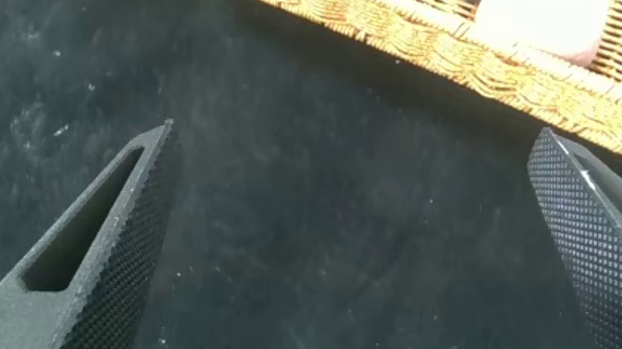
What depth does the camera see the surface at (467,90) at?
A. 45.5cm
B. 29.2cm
B.
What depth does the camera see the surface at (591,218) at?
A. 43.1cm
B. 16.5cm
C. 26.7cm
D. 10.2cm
D.
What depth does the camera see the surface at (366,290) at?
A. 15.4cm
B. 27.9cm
B.
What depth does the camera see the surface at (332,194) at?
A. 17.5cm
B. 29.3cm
B.
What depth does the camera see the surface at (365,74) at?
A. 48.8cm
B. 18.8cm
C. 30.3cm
C.
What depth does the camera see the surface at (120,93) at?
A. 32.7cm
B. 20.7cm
A.
